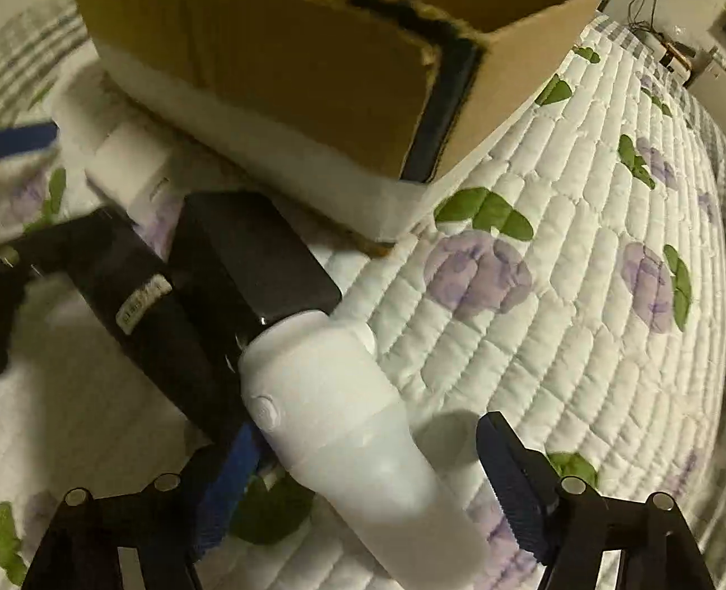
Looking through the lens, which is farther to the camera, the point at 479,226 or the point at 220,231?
the point at 479,226

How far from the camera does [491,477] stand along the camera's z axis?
3.66 inches

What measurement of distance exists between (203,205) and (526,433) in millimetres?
153

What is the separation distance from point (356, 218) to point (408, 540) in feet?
0.359

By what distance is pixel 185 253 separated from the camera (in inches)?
4.70

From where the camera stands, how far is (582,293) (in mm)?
135

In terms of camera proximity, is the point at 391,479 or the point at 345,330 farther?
the point at 345,330

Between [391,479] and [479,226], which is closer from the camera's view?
[391,479]

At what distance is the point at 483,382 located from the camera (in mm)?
125

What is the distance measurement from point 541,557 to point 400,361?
0.293 ft

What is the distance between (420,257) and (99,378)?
0.156 m

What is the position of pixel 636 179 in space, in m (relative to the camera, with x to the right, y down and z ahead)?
(0.177, -0.080, 0.165)

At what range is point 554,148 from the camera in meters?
0.171

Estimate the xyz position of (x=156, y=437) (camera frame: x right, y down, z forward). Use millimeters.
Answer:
(-87, 57, 116)

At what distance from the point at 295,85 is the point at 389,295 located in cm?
9.1

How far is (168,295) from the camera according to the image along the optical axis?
0.420 feet

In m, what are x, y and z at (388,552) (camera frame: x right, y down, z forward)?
(0.007, 0.077, 0.083)

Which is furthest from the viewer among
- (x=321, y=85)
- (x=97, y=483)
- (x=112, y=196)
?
(x=112, y=196)

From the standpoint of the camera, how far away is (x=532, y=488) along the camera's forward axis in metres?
0.067

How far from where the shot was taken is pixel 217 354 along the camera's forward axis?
4.52 inches

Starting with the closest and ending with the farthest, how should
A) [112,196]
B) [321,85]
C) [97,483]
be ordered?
[321,85] < [97,483] < [112,196]

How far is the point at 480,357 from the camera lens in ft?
0.422

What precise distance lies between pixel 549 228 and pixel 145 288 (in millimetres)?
186
